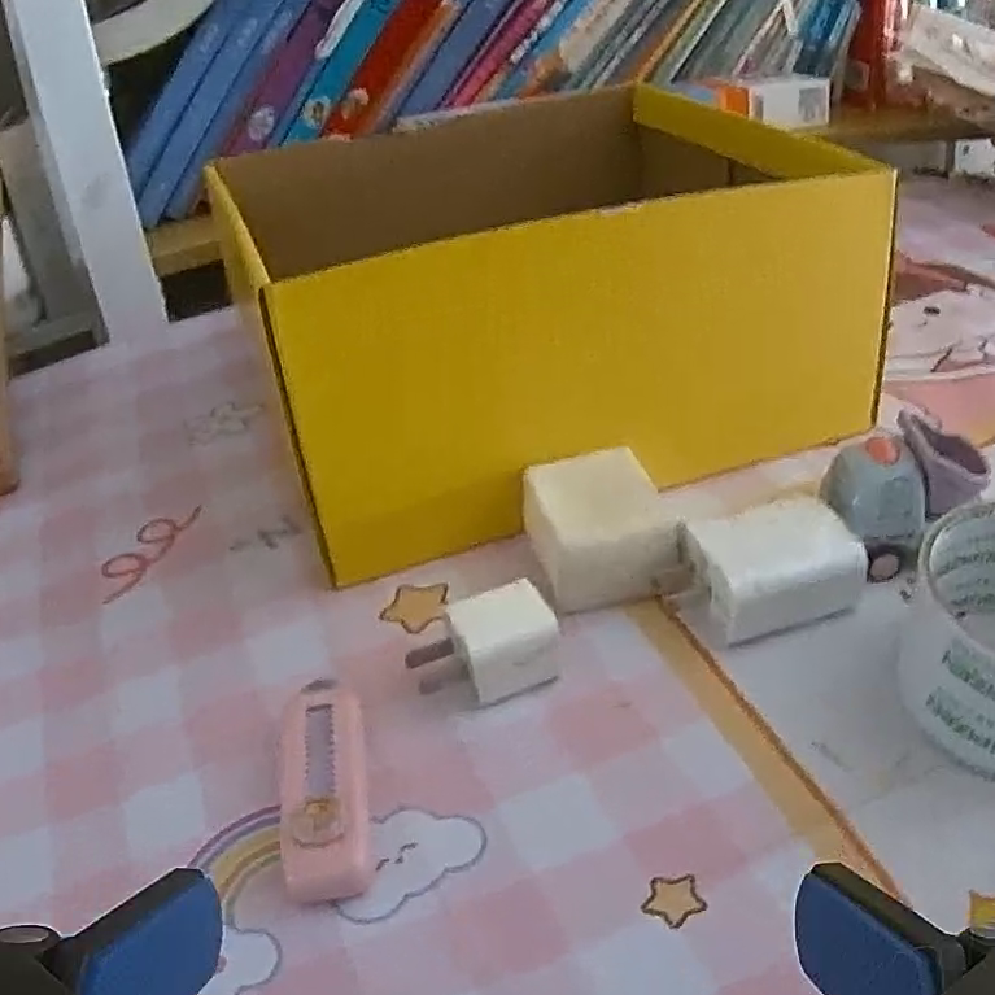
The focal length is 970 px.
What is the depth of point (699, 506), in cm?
36.0
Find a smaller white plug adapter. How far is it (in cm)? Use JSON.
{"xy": [503, 641], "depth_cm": 28.2}
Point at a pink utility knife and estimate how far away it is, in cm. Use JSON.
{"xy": [324, 794], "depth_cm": 25.4}
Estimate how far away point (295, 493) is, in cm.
39.5
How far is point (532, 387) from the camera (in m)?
0.318
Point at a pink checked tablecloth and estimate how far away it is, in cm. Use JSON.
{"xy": [17, 658], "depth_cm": 33.6}
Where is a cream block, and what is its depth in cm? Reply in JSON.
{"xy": [594, 528], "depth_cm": 31.1}
